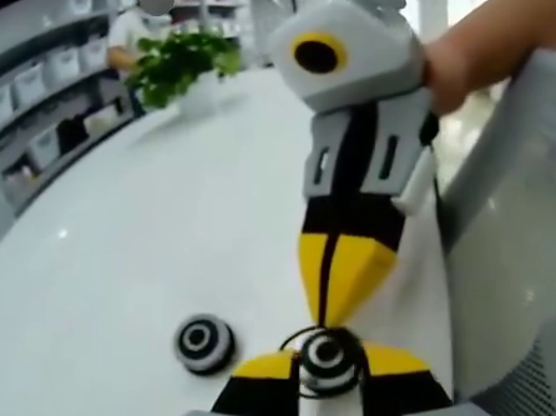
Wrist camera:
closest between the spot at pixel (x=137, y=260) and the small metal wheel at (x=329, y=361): The small metal wheel at (x=329, y=361).
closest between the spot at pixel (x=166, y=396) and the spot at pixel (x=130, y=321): The spot at pixel (x=166, y=396).
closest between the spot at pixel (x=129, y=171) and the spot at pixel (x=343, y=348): The spot at pixel (x=343, y=348).
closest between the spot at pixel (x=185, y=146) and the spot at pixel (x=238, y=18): The spot at pixel (x=185, y=146).
